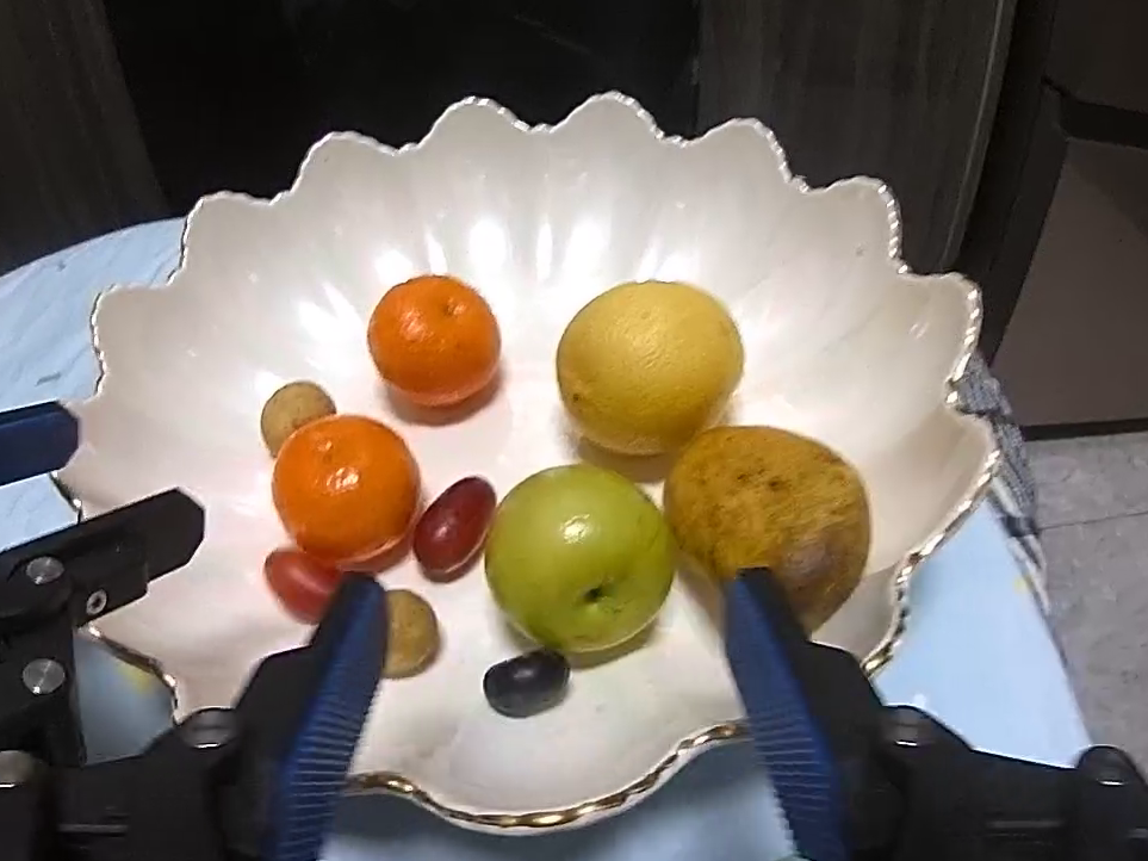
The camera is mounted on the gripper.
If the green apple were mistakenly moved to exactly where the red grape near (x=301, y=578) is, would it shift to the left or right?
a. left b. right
a
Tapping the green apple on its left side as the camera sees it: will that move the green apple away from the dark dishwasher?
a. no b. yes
b
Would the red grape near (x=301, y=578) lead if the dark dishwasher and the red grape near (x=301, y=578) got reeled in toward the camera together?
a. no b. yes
b
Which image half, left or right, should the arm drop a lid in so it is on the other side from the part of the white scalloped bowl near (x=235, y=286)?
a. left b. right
b
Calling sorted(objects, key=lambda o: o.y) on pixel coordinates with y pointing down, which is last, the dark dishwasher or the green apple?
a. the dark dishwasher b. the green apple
b
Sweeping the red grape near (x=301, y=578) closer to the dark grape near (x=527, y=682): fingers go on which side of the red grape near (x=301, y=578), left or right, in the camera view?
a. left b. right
a
